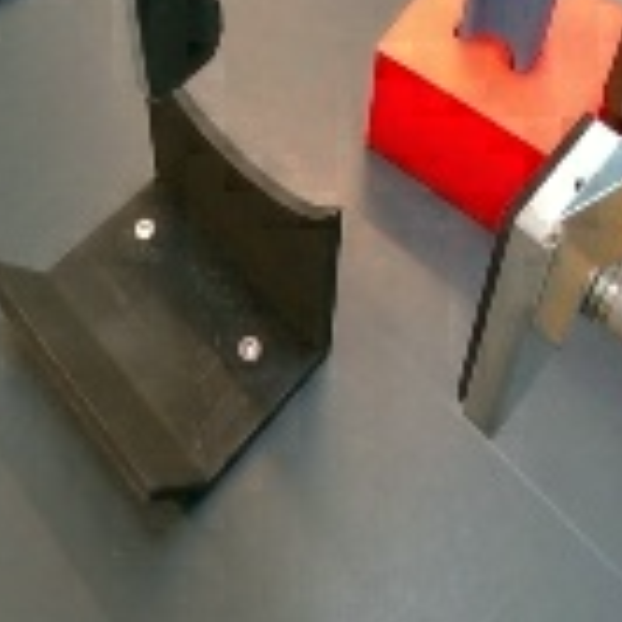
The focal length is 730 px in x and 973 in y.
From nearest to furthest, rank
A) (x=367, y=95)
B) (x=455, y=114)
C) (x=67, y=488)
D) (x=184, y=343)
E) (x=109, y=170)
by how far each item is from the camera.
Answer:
(x=67, y=488), (x=184, y=343), (x=455, y=114), (x=109, y=170), (x=367, y=95)

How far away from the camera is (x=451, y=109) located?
0.363 metres

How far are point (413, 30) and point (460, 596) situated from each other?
0.697 ft

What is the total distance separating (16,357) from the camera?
0.338m

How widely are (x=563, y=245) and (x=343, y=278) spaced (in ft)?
0.860

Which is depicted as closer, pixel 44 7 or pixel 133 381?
pixel 133 381

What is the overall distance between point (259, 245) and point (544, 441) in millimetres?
145

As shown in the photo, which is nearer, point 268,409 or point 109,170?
point 268,409

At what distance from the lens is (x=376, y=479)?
31.8 centimetres

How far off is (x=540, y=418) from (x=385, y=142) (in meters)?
0.140

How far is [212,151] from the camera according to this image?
0.329 metres

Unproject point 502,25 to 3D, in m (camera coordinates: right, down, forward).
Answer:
(0.095, -0.106, 0.367)

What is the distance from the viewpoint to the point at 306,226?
29.9cm

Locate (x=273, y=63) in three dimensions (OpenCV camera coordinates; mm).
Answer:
(-23, -111, 440)

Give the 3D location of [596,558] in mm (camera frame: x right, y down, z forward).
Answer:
(119, 78, 306)

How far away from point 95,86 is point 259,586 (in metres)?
0.249

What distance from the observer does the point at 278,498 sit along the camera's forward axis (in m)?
0.312

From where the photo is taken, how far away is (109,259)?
0.357 m

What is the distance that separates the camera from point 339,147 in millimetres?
411

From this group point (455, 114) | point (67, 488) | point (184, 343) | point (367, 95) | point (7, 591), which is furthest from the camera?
point (367, 95)

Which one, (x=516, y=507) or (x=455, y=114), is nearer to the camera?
(x=516, y=507)

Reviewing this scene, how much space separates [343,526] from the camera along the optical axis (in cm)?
30.7

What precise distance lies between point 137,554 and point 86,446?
47 mm
